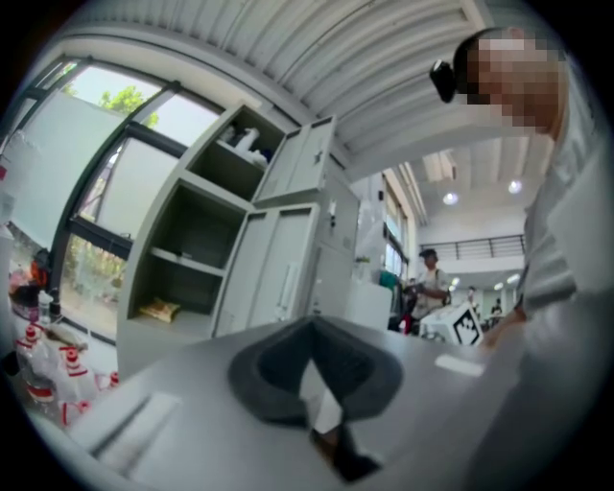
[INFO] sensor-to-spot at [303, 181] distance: 389 mm.
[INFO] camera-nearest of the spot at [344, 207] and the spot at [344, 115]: The spot at [344, 207].
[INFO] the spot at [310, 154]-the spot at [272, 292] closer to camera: The spot at [272, 292].
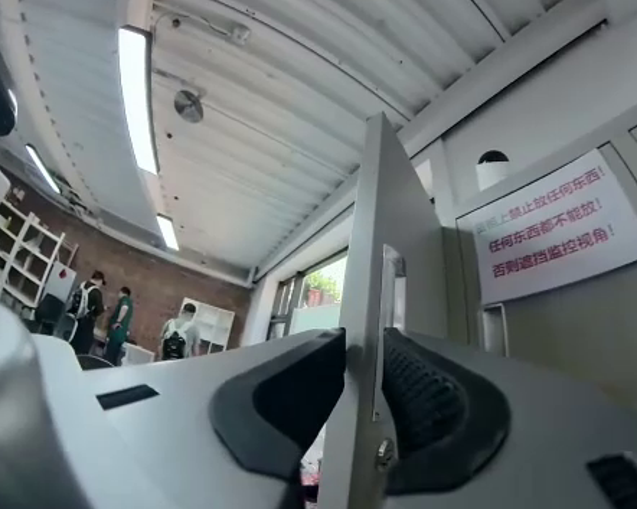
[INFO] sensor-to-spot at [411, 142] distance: 1089 mm.
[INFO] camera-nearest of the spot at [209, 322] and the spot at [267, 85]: The spot at [267, 85].
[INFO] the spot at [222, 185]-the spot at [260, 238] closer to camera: The spot at [222, 185].
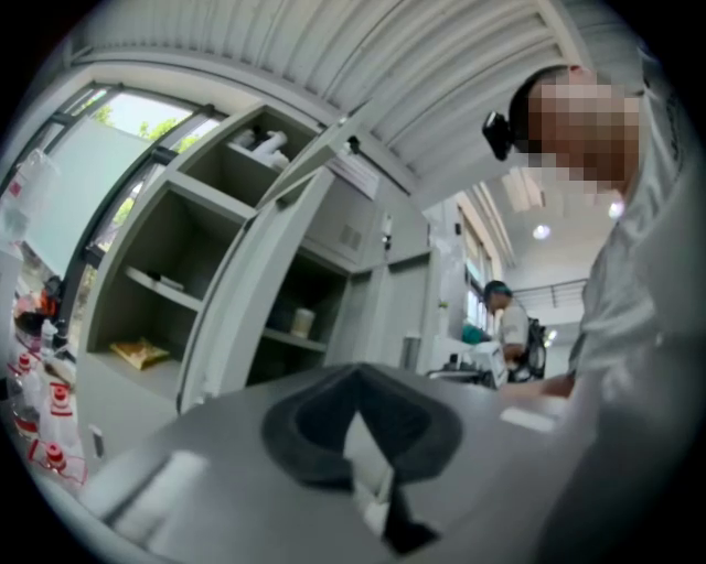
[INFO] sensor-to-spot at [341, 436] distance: 74 mm.
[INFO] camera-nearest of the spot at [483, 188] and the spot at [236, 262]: The spot at [236, 262].
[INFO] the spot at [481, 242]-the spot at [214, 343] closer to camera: The spot at [214, 343].
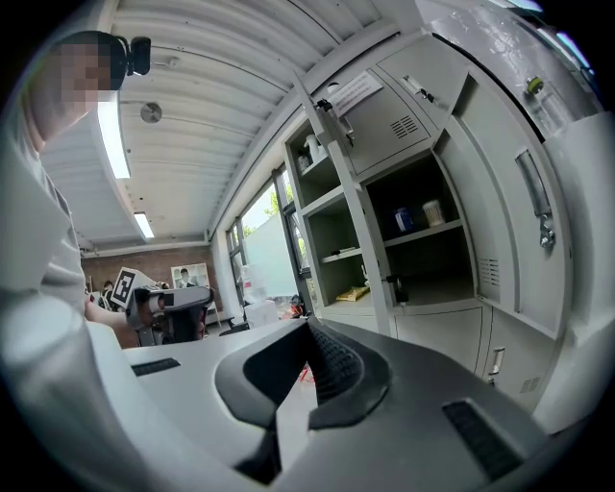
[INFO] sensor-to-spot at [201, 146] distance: 1404 mm.
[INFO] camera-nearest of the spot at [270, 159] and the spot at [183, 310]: The spot at [183, 310].
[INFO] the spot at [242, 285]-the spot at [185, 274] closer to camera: The spot at [242, 285].
